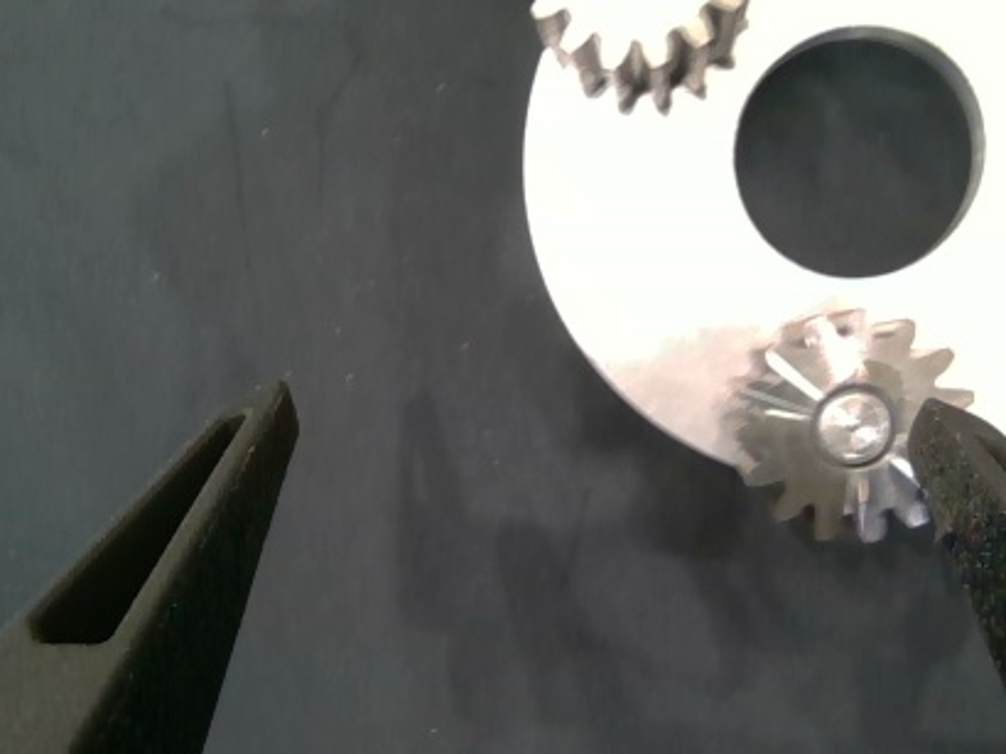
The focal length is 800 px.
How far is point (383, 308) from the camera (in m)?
0.190
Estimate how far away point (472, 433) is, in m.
0.190
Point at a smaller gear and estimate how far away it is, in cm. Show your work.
Pixel: (828, 401)
Edge pixels: (810, 512), (882, 321)
Span in the image = sqrt((882 - 810)^2 + (512 - 321)^2) = 204 px
Physical span ≈ 3.9 cm
Depth = focal length * physical span / span in the image = 800 * 3.9 / 204 = 15.3 cm
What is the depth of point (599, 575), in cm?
19.0
